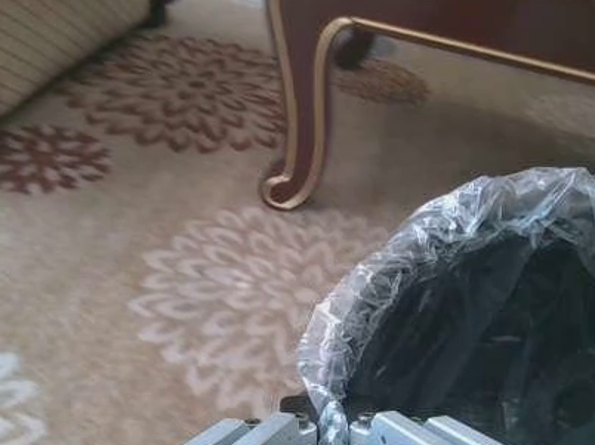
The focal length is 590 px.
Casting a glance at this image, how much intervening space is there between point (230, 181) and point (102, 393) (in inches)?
18.59

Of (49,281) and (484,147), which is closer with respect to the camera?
(49,281)

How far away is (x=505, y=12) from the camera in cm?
73.0

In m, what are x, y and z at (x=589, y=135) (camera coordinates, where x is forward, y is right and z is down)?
(1.436, 0.711, -0.210)

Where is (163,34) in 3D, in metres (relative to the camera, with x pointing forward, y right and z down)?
(1.501, -0.335, -0.468)

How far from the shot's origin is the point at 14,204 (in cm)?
85.4

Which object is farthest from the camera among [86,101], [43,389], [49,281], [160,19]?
[160,19]

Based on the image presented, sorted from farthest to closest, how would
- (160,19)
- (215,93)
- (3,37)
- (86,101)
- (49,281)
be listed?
(160,19) > (215,93) > (86,101) > (3,37) > (49,281)

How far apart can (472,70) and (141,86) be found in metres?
0.942

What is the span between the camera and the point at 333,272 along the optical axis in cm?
84.5

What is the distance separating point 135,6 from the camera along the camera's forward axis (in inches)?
53.74

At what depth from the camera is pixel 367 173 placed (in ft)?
3.608

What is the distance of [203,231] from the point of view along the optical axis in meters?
0.876

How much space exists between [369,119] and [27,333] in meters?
0.865

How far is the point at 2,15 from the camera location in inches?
35.41

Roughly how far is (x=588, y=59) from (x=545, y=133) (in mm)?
689

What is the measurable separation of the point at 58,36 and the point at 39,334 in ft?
2.075

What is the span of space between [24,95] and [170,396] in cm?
65.6

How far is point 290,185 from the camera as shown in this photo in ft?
3.047

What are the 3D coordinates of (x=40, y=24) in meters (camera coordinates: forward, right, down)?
(1.006, -0.432, -0.332)

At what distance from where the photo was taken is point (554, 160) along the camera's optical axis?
128.0 centimetres

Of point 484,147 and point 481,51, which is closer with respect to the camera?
point 481,51

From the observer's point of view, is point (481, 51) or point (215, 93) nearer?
point (481, 51)
